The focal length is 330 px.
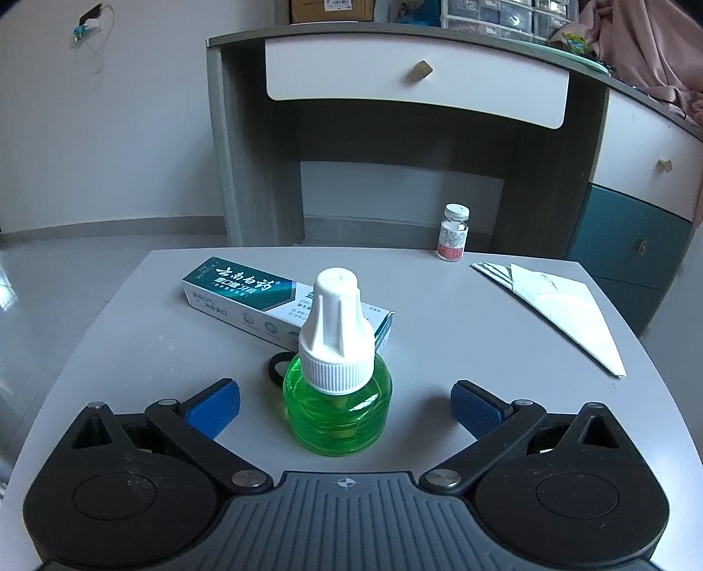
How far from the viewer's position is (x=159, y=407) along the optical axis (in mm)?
86

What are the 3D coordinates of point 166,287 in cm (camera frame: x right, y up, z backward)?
(-13.8, 1.5, -22.6)

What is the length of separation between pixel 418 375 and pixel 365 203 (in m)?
1.10

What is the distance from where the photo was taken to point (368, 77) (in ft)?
1.53

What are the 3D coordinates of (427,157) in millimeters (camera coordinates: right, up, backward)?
(275, 512, -1031)

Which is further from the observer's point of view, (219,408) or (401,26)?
(401,26)

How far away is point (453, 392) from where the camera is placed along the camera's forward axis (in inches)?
5.33

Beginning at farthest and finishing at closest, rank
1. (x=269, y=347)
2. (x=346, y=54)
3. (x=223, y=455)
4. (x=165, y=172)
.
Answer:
1. (x=165, y=172)
2. (x=346, y=54)
3. (x=269, y=347)
4. (x=223, y=455)

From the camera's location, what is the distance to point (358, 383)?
0.11 m

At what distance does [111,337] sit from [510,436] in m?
0.23

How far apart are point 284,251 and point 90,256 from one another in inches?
64.44

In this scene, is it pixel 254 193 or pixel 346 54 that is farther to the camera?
pixel 254 193

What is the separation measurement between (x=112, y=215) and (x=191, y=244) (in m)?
0.57

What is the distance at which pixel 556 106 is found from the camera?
428mm

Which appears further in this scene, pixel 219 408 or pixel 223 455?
pixel 219 408

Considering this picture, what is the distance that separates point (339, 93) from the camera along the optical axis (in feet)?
1.61

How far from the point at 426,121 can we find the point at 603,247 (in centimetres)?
68.1

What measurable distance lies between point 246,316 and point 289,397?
0.226ft

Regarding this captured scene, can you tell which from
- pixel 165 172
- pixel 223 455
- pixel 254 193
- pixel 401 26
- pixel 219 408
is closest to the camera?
pixel 223 455

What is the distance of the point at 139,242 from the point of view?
135.2cm

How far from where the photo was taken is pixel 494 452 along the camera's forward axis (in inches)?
2.68

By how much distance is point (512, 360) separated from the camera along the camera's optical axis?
0.567 feet

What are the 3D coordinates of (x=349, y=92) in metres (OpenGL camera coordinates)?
(0.003, 0.372, -0.489)
